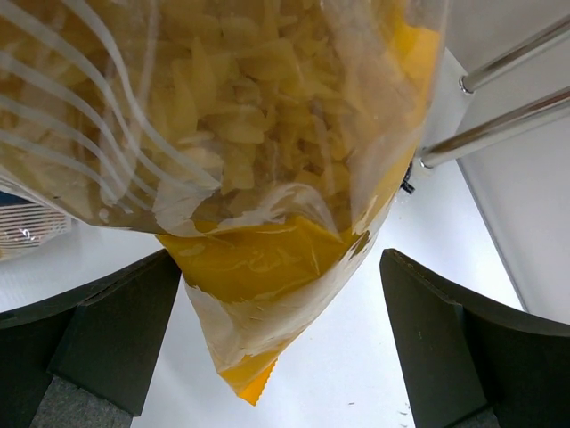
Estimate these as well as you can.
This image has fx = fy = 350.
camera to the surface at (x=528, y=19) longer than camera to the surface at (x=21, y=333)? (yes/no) Yes
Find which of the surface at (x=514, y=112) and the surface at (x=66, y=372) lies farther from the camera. surface at (x=514, y=112)
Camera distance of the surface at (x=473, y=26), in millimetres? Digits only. 475
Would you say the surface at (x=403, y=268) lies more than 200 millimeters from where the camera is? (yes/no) No
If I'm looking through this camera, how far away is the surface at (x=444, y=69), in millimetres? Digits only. 481
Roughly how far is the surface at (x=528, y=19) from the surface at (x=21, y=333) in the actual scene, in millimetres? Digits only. 554
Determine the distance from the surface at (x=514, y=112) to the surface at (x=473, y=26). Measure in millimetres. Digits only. 222
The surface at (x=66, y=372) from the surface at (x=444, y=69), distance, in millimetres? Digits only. 535
